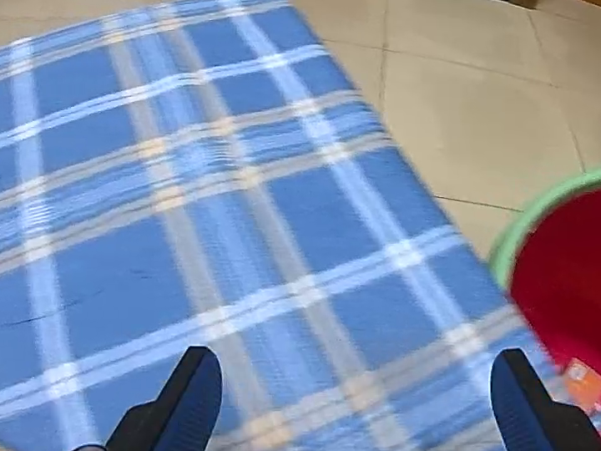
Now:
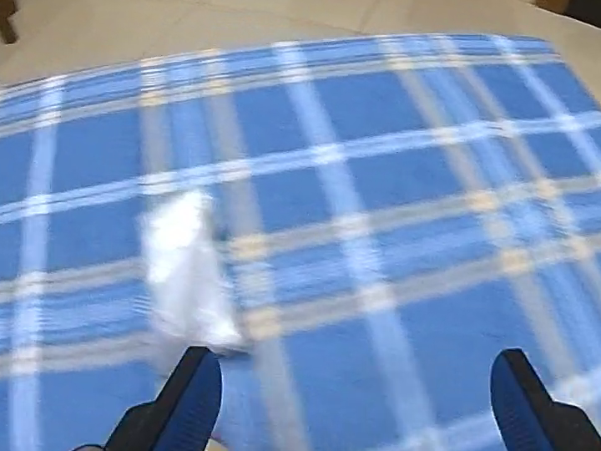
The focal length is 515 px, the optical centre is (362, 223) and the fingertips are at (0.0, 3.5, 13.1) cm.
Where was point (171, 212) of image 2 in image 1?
out of view
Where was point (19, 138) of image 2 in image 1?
out of view
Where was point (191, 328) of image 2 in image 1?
out of view
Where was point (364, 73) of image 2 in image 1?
[79, 53]
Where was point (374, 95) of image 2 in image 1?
[81, 71]
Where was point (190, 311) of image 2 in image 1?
out of view
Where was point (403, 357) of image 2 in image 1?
[52, 298]
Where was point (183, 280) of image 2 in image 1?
out of view
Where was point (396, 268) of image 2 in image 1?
[58, 220]
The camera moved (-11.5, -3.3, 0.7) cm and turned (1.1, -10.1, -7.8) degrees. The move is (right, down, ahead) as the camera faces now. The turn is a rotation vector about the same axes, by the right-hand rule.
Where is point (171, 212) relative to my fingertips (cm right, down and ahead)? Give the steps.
Same point in image 1: out of view, so can't triangulate
Depth ≈ 19.7 cm
Right of the camera ≈ -7.7 cm
Down from the camera ≈ -0.4 cm
From the fingertips = (right, down, depth) - fingertips = (-7.7, -0.4, 19.7) - (0.0, 3.5, 13.1) = (-7.7, -3.9, 6.6) cm
If I closed now, would that point be between the fingertips? no
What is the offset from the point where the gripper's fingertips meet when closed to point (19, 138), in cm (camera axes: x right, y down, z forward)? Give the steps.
Same point in image 1: out of view, so can't triangulate
Depth ≈ 24.9 cm
Right of the camera ≈ -20.0 cm
Down from the camera ≈ -5.0 cm
From the fingertips = (right, down, depth) - fingertips = (-20.0, -5.0, 24.9) - (0.0, 3.5, 13.1) = (-20.0, -8.5, 11.8) cm
If I closed now, would that point be between the fingertips? no
